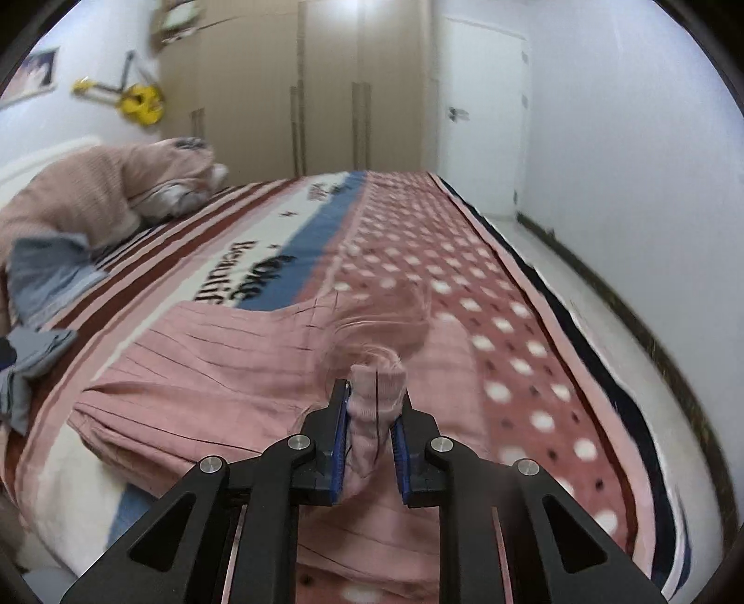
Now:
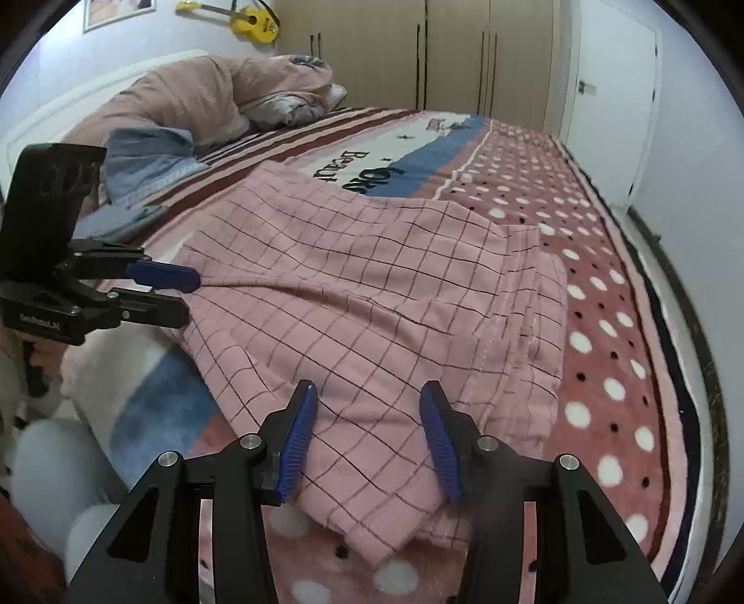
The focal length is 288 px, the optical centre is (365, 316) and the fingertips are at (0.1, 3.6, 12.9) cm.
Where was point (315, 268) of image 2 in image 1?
[232, 388]
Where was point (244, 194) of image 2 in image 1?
[160, 325]
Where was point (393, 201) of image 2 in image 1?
[289, 309]
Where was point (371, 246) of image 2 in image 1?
[277, 357]
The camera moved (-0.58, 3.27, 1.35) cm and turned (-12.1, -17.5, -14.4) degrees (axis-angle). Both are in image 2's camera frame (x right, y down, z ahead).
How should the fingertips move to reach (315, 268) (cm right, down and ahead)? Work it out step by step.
Same point in image 1: (232, 388)
Lens distortion: too large to triangulate
Estimated depth ~ 18.5 cm
Right of the camera = (x - centre x) * depth / focal length = (315 - 365) * 18.5 / 288 = -3.2 cm
Down from the camera = (y - centre y) * depth / focal length = (268 - 316) * 18.5 / 288 = -3.1 cm
Offset = (right, down, depth) - fingertips = (-3.2, -3.1, 18.5) - (0.1, 3.6, 12.9) = (-3.3, -6.7, 5.6) cm
Would closing now pinch that exact spot? no
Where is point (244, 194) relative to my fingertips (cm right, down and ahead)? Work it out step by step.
Same point in image 1: (160, 325)
Lens distortion: too large to triangulate
Estimated depth ~ 20.9 cm
Right of the camera ~ -10.1 cm
Down from the camera ~ -10.1 cm
Offset = (right, down, depth) - fingertips = (-10.1, -10.1, 20.9) - (0.1, 3.6, 12.9) = (-10.2, -13.7, 8.0) cm
Would closing now pinch that exact spot? no
